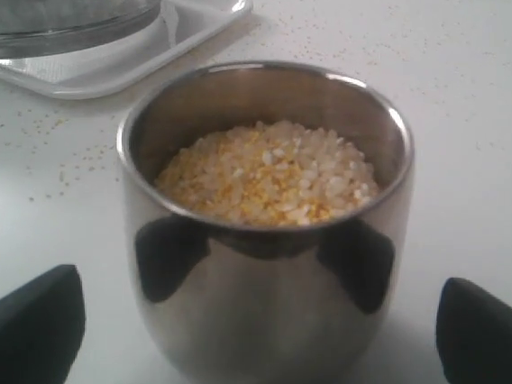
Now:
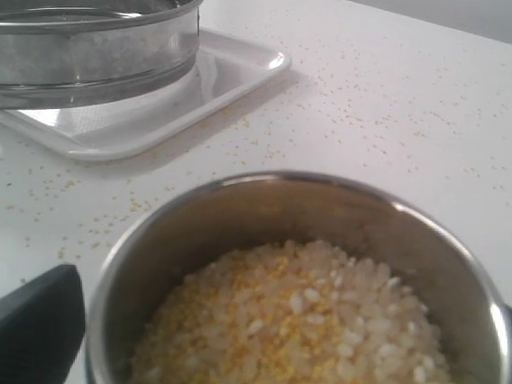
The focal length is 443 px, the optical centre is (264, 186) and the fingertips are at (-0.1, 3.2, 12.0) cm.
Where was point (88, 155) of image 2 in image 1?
[73, 94]
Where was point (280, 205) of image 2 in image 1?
[251, 93]
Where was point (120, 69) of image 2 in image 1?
[91, 16]
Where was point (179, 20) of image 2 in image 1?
out of view
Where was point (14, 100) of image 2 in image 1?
out of view
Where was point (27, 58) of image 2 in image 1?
[3, 5]
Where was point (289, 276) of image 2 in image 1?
[260, 142]
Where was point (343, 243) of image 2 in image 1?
[302, 122]
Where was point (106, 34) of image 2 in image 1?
out of view
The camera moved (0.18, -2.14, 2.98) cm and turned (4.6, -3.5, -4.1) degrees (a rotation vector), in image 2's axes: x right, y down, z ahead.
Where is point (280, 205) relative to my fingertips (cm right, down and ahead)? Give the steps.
In image 1: (251, 93)
Lens distortion: small
With the camera's turn undone = (251, 93) rotated by (-4.6, 3.5, 4.1) degrees = (283, 130)
Parallax in y = 130 − 205 = -75 px
Pixels from centre = 130 − 186 = -56 px
Depth = (focal length × move down − pixels from centre × move ahead) / parallax = (443 × (-2.14) − (-56) × 2.98) / (-75) = (-948.02 − (-166.88)) / (-75) = -781.14 / (-75) = 10.4 cm
Right of the camera = (x − centre x) × depth / focal length = (280 − 264) × 10.4 / 443 = 0.4 cm
Down from the camera = (y − centre y) × depth / focal length = (205 − 186) × 10.4 / 443 = 0.4 cm
Offset = (right, down, depth) − fingertips = (0.4, 0.4, 10.4) − (-0.1, 3.2, 12.0) = (0.5, -2.8, -1.6) cm
Would the fingertips close on that exact spot? no
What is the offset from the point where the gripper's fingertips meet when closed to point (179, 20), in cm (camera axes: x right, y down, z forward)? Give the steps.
In image 1: out of view, so can't triangulate
Depth by eye ≈ 28.7 cm
Right of the camera = (x − centre x) × depth / focal length = (179 − 264) × 28.7 / 443 = -5.5 cm
Down from the camera = (y − centre y) × depth / focal length = (20 − 186) × 28.7 / 443 = -10.8 cm
Offset = (right, down, depth) − fingertips = (-5.5, -10.8, 28.7) − (-0.1, 3.2, 12.0) = (-5.4, -14.0, 16.7) cm
Would the fingertips close on that exact spot? no
